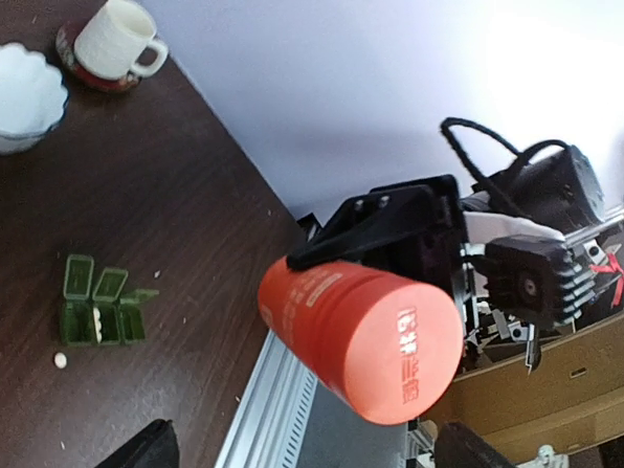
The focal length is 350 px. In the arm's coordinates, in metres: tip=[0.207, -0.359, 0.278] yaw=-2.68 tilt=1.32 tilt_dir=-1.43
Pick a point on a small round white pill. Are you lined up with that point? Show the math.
Small round white pill: at (61, 360)
Spot straight below the gripper: (60, 456)
Offset right in the image ≈ -0.027 m
Offset up in the image ≈ 0.081 m
Image right, in the arm's axes = (cos(yaw), sin(yaw)) = (cos(-2.68), sin(-2.68)) = (-0.895, -0.445)
Image up, in the arm's axes = (-sin(yaw), cos(yaw)) = (0.445, -0.895)
Move = offset right * image right + offset up * image up = -0.027 * (-0.895, -0.445) + 0.081 * (0.445, -0.895) = (0.060, -0.060) m
New position = tip + move = (0.207, -0.359) + (0.060, -0.060) = (0.267, -0.419) m
Distance to move = sqrt(0.060^2 + (-0.060)^2) = 0.085 m
Lined up (within 0.02 m)? 0.085 >= 0.02, so no
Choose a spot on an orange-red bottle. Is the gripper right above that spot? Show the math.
Orange-red bottle: at (377, 334)
Spot straight below the gripper: (60, 456)
Offset right in the image ≈ 0.008 m
Offset up in the image ≈ 0.033 m
Image right, in the arm's axes = (cos(yaw), sin(yaw)) = (cos(-2.68), sin(-2.68)) = (-0.895, -0.445)
Image up, in the arm's axes = (-sin(yaw), cos(yaw)) = (0.445, -0.895)
Move = offset right * image right + offset up * image up = 0.008 * (-0.895, -0.445) + 0.033 * (0.445, -0.895) = (0.008, -0.033) m
New position = tip + move = (0.207, -0.359) + (0.008, -0.033) = (0.215, -0.392) m
Distance to move = sqrt(0.008^2 + (-0.033)^2) = 0.034 m
Lined up (within 0.02 m)? 0.034 >= 0.02, so no
